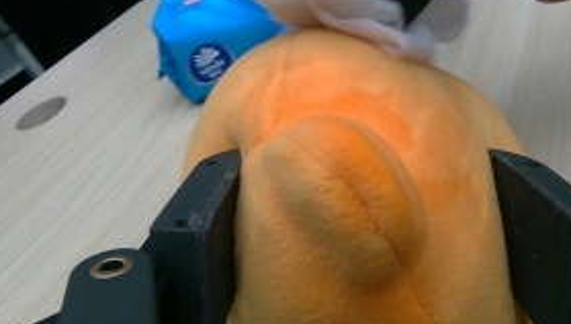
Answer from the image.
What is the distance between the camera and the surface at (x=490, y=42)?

11.4 inches.

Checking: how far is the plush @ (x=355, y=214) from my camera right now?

2.9 inches.

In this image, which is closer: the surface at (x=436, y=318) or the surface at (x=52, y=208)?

The surface at (x=436, y=318).

